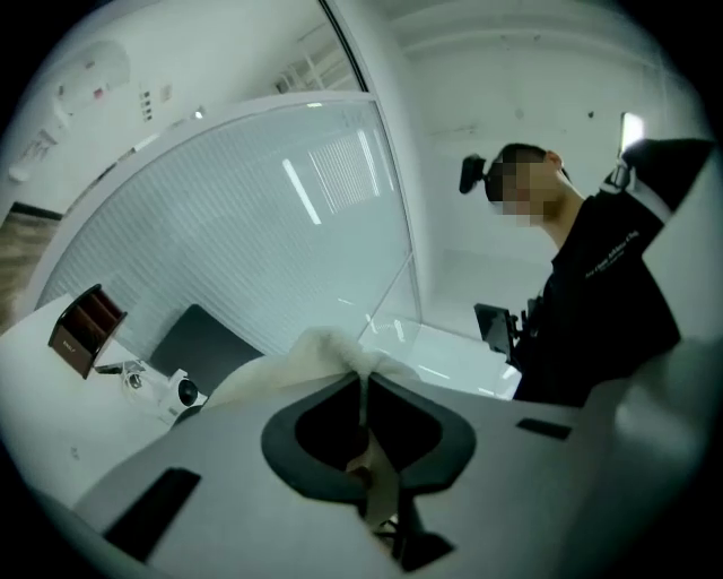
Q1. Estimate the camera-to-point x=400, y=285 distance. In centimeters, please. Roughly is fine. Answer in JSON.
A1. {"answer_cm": 154}

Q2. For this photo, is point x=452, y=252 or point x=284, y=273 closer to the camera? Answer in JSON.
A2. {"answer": "point x=284, y=273"}

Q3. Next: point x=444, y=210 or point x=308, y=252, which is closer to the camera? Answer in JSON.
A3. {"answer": "point x=308, y=252"}

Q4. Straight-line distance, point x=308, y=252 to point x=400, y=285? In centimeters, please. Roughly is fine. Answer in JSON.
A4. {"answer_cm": 102}

